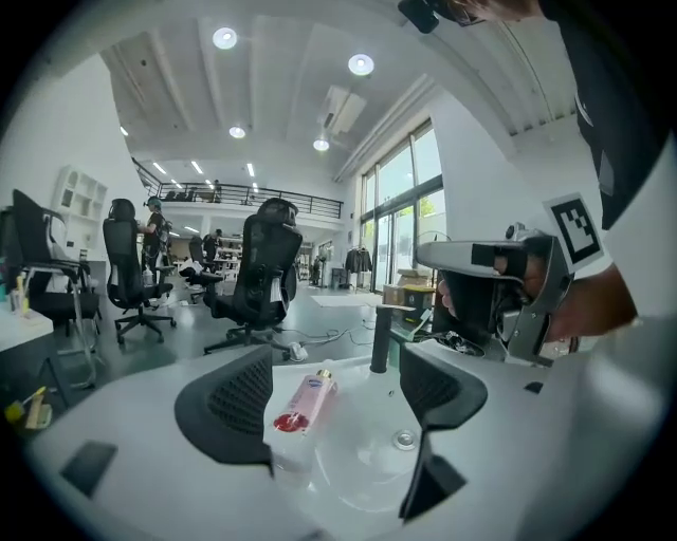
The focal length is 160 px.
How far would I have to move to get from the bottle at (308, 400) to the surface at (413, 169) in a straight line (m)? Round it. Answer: 5.0 meters
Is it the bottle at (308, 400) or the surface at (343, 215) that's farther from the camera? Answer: the surface at (343, 215)
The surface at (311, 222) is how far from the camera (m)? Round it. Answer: 6.3 meters
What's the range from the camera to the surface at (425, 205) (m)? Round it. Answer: 3.5 meters
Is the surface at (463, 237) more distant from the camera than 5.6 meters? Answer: no
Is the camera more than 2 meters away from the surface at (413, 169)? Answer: yes
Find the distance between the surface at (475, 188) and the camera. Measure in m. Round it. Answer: 2.0 meters
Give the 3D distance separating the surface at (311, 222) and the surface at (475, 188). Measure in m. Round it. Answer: 5.5 meters
